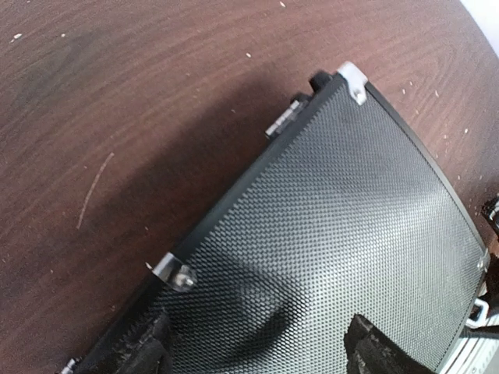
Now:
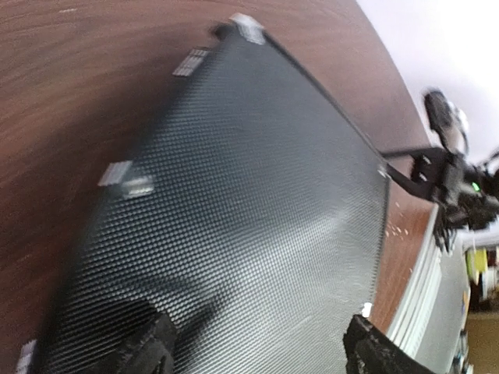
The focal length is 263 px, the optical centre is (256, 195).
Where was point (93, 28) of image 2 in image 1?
[88, 45]
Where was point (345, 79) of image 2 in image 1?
[400, 31]
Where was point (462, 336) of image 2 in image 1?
out of view
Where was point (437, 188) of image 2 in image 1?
out of view
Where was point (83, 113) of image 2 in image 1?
[87, 131]
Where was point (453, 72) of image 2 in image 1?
out of view
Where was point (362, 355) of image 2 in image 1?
on the gripper
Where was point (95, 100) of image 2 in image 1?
[97, 116]
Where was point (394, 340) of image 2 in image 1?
[467, 340]
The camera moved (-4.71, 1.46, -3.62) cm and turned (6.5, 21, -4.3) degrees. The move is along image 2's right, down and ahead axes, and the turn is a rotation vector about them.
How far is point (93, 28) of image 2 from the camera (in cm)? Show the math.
Same point in image 1: (88, 45)
Lens distortion: too large to triangulate
Depth by eye ≈ 14.8 cm
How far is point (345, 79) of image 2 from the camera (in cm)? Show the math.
Same point in image 1: (400, 31)
Lens distortion: too large to triangulate
Depth by eye ≈ 35.6 cm
